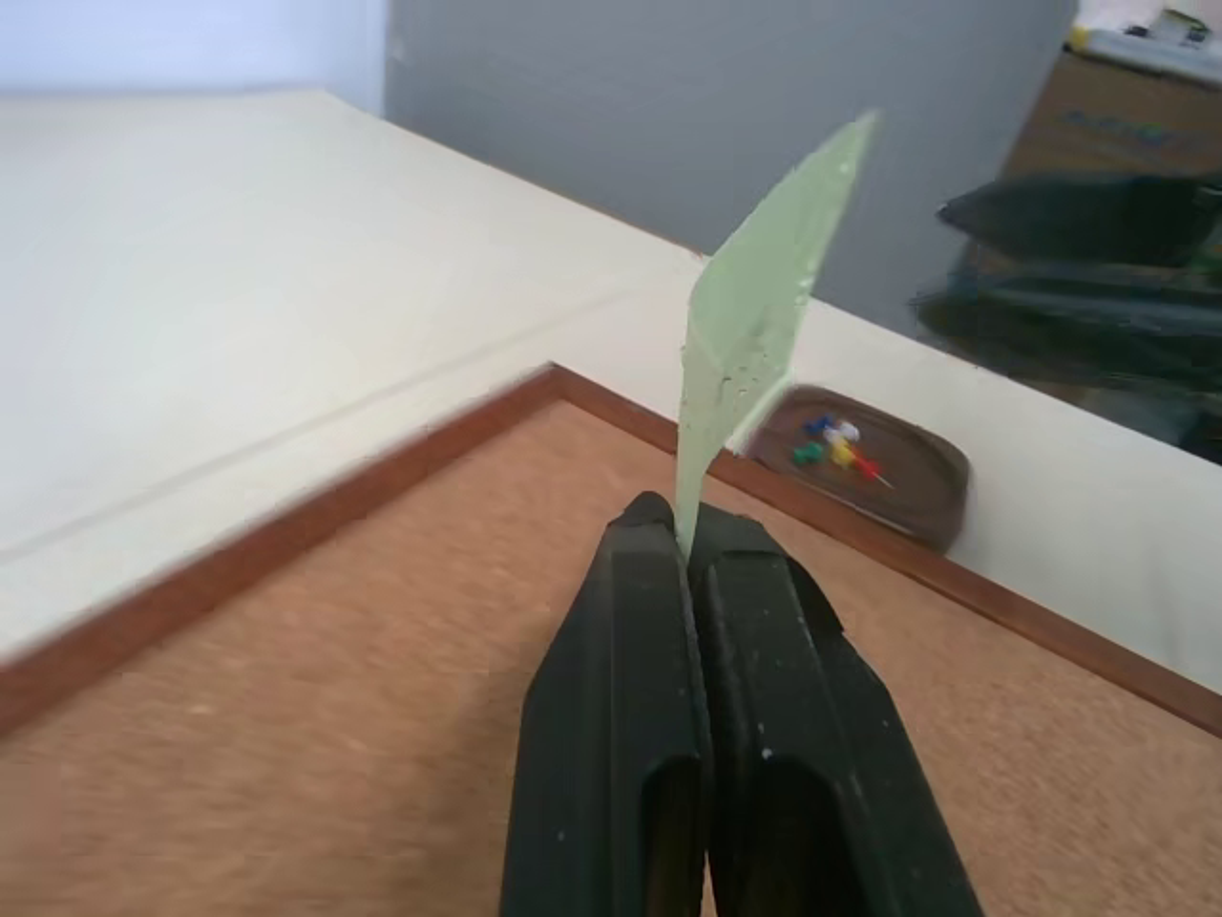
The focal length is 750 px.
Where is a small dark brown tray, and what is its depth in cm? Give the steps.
Pixel: (927, 469)
Edges: (771, 412), (964, 506)
Apparent size = sqrt((964 - 771)**2 + (506 - 412)**2) = 215 px
Physical size ~ 8.7 cm
Distance from the camera = focal length * physical size / apparent size = 750 * 8.7 / 215 = 30.3 cm
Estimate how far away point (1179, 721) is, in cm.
22.3
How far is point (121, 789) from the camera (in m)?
0.143
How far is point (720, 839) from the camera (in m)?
0.059
